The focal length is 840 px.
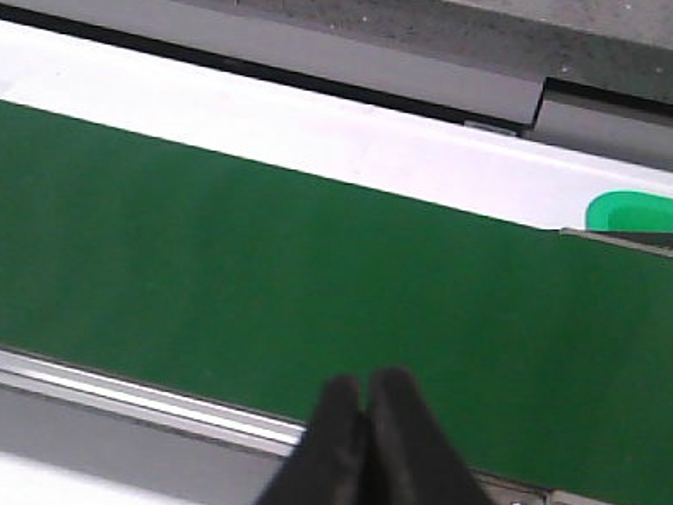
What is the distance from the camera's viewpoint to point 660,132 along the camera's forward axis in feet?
1.905

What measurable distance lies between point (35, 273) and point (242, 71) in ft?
0.999

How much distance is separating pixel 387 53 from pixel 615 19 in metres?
0.153

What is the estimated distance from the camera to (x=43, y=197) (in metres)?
0.394

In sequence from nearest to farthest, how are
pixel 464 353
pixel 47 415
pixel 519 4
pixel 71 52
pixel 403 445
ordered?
pixel 403 445
pixel 464 353
pixel 47 415
pixel 519 4
pixel 71 52

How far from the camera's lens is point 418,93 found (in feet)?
1.969

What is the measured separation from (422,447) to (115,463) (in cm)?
31.3

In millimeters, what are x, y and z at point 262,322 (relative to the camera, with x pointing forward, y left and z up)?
(353, 30, -29)

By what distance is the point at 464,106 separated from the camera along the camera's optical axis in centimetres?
60.0

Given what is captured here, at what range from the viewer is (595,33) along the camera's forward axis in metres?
0.530

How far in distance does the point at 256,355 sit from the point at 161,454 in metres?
0.078

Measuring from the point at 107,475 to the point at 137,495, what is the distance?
1.7cm

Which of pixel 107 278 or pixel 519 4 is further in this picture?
pixel 519 4

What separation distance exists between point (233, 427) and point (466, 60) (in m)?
0.339

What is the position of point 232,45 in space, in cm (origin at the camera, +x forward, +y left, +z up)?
(60.3, 7.5, 14.9)

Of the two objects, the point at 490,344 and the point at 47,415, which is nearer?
the point at 490,344

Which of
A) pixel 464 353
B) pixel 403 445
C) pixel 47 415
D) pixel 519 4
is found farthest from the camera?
pixel 519 4

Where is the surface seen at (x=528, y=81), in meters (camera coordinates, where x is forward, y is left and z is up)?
(0.573, -0.132, 0.118)

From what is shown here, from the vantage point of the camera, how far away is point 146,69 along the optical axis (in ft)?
1.985

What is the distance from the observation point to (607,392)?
1.130 feet

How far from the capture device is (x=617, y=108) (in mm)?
576

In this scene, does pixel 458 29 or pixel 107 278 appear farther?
pixel 458 29

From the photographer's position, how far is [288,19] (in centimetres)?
57.3
